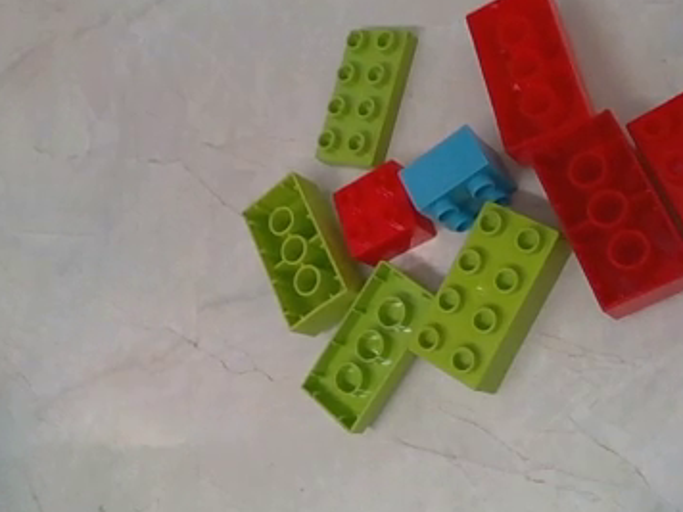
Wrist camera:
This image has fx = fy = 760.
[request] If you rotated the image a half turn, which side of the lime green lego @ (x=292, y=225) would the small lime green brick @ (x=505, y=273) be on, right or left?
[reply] Left
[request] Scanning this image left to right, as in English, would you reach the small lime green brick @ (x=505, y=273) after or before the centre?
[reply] After
